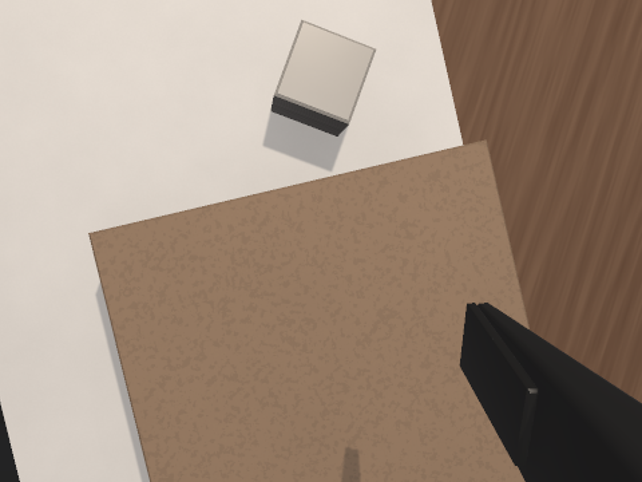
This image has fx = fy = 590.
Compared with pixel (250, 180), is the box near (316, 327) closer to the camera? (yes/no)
Yes
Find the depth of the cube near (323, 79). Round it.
Approx. 24 cm
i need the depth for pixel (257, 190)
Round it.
Approx. 27 cm
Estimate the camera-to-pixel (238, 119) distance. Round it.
Approx. 26 cm
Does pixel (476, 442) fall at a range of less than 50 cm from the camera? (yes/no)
Yes
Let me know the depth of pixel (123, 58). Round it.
Approx. 26 cm
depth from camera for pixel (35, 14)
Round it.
Approx. 25 cm
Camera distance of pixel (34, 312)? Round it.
Approx. 25 cm
